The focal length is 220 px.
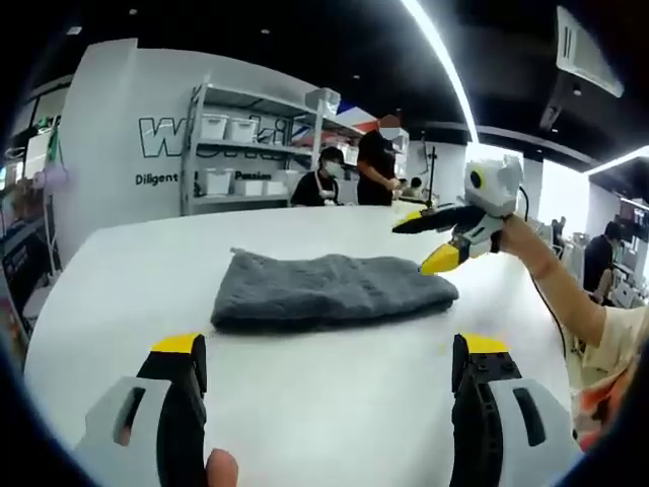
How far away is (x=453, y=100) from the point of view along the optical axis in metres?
2.93

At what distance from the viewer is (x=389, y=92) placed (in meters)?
3.19

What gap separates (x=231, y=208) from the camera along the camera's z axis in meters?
2.46

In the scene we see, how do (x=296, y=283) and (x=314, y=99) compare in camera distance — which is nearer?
(x=296, y=283)

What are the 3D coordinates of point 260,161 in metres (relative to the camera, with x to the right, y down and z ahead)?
(-0.911, -1.101, 2.655)

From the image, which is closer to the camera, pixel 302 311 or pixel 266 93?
pixel 302 311

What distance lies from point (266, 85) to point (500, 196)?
10.410 feet

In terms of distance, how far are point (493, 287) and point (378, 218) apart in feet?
2.53

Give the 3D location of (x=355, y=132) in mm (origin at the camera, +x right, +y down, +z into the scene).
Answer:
(443, -1789, 3121)

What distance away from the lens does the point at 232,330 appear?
214mm

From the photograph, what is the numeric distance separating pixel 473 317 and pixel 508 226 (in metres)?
0.15

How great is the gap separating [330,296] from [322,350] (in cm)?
6.7

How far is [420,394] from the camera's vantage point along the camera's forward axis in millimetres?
149

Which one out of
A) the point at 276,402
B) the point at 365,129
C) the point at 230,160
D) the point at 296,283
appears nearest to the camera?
the point at 276,402

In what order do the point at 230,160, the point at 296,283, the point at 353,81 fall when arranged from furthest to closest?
the point at 353,81, the point at 230,160, the point at 296,283

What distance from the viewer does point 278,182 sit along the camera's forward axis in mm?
2348

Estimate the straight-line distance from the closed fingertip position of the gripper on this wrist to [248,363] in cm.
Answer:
10.8

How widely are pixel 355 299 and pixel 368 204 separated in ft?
5.38

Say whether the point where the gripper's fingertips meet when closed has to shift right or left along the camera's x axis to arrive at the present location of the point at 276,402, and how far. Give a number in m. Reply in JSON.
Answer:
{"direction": "left", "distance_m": 0.039}

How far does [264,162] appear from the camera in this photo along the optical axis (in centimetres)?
270.2

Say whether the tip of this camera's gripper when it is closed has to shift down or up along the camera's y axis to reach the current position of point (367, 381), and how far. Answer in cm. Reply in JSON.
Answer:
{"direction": "down", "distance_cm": 7.7}

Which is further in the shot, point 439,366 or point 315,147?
point 315,147

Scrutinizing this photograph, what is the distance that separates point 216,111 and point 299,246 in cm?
243.9

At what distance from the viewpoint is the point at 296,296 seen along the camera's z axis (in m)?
0.24

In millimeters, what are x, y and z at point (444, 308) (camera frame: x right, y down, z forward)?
(185, 103, 295)

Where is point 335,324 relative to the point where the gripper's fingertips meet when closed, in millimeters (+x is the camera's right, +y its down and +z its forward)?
(12, 48, 128)

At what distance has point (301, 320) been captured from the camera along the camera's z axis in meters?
0.25
